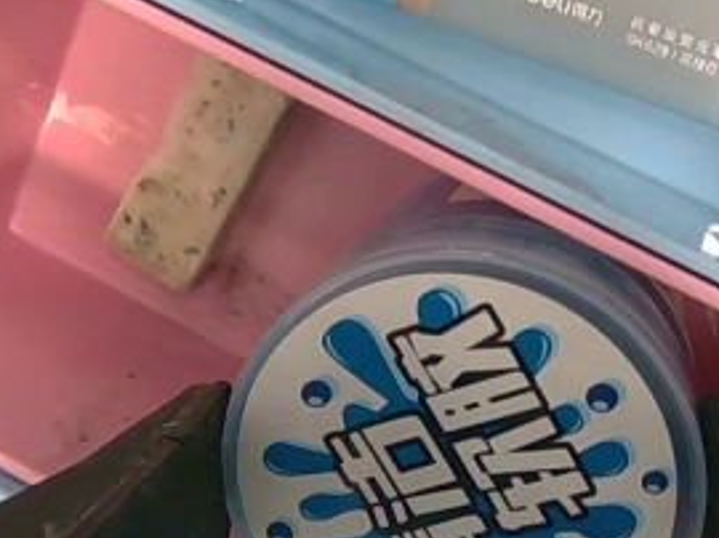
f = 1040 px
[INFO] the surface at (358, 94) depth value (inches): 5.4
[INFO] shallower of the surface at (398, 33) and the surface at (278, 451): surface at (278, 451)
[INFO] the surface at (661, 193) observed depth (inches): 7.2
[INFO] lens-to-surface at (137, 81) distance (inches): 8.7
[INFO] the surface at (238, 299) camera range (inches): 8.8
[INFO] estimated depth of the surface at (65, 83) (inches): 8.8
